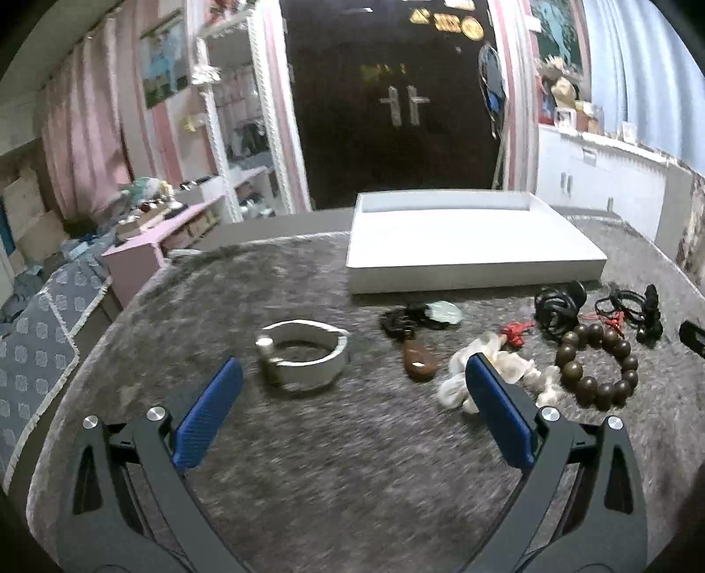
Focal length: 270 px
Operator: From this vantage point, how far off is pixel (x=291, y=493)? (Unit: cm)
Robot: about 12.9 cm
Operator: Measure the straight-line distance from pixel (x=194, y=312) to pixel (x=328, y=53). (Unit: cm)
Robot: about 182.9 cm
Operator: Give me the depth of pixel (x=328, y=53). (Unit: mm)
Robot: about 1312 mm
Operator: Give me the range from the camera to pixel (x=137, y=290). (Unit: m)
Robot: about 1.055 m
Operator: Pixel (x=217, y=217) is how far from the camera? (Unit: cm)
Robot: about 158.1 cm
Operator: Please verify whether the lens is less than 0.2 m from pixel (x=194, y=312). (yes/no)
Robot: no
